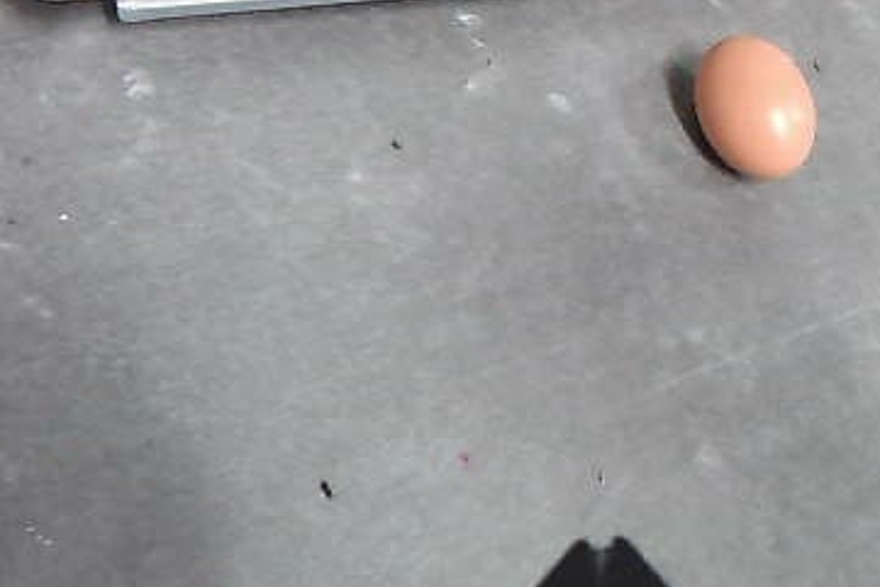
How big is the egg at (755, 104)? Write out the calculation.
Physical size ≈ 5.4 cm
Edge pixels: (755, 37), (755, 176)
Apparent size = 176 - 37 = 139 px
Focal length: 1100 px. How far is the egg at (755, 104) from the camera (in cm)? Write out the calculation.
Distance = focal length · physical size / apparent size = 1100 · 5.4 / 139 = 42.7 cm
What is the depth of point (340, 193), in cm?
35.4
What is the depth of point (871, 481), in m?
0.408
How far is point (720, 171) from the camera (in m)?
0.443
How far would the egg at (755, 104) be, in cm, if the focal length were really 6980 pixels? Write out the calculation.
Distance = focal length · physical size / apparent size = 6980 · 5.4 / 139 = 271.2 cm
